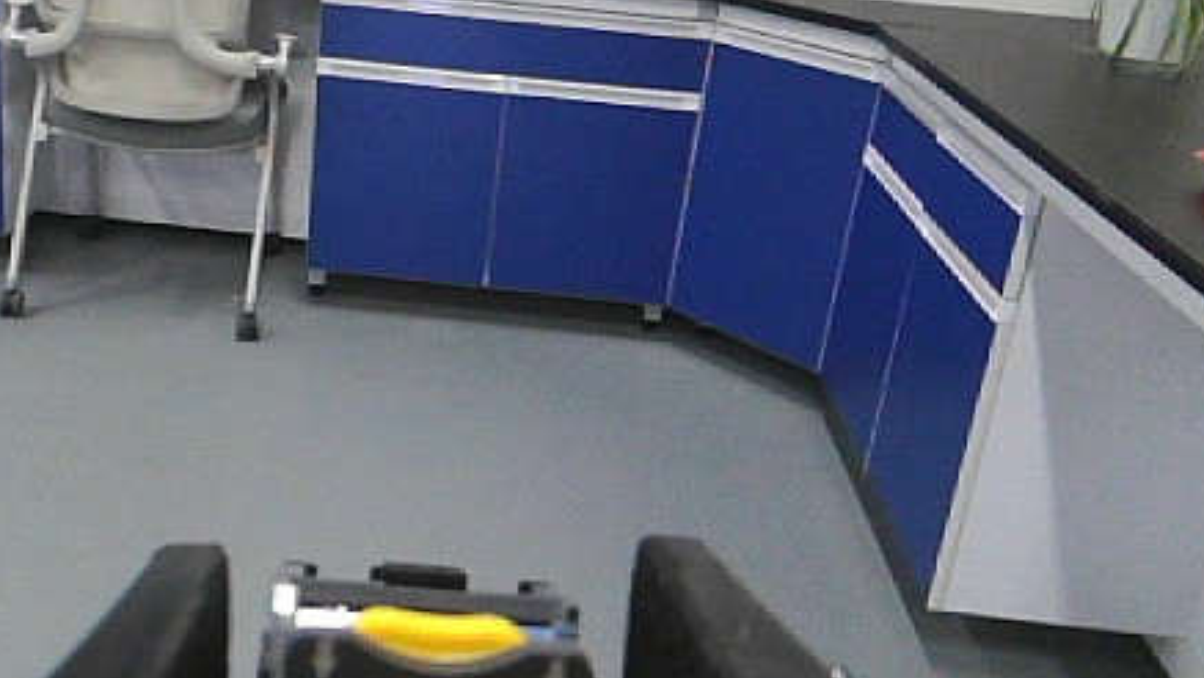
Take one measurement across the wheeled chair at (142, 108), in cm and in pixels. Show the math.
True size ≈ 49.8 cm
Edges: (32, 97), (279, 123)
Size in the image = sqrt((279 - 32)^2 + (123 - 97)^2) = 248 px
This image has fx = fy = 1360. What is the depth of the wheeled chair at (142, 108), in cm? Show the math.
Depth = focal length * true size / size in the image = 1360 * 49.8 / 248 = 273.1 cm
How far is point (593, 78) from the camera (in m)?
2.791
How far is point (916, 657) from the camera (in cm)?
194.6
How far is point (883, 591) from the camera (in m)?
2.098
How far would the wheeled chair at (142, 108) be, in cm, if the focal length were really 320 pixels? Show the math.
Depth = focal length * true size / size in the image = 320 * 49.8 / 248 = 64.3 cm
